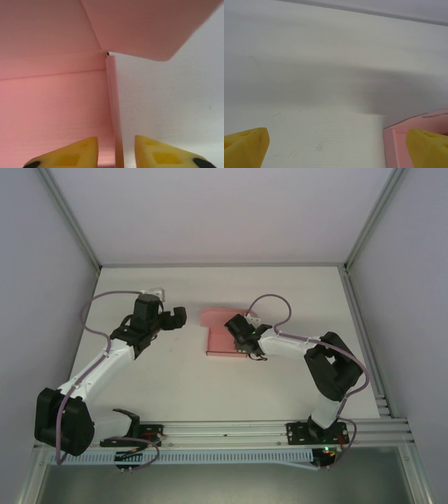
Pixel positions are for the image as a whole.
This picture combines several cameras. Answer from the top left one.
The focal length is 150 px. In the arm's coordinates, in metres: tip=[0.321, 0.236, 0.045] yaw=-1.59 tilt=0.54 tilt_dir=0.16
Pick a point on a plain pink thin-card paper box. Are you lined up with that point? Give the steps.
Plain pink thin-card paper box: pixel (46, 108)
Going straight down, the gripper lands at: (118, 131)
Gap right in the image ≈ -0.059 m
Gap up in the image ≈ 0.018 m
Image right, in the arm's axes = (cos(yaw), sin(yaw)) = (cos(-1.59), sin(-1.59)) = (-0.019, -1.000)
Image up, in the arm's axes = (-sin(yaw), cos(yaw)) = (1.000, -0.019)
Move = gap right × image right + gap up × image up = -0.059 × (-0.019, -1.000) + 0.018 × (1.000, -0.019) = (0.019, 0.059) m
Target = tip + move = (0.321, 0.236) + (0.019, 0.059) = (0.340, 0.295) m
Length of the move = √(0.019² + 0.059²) = 0.062 m
Lined up (within 0.02 m)? 0.062 ≥ 0.02, so no
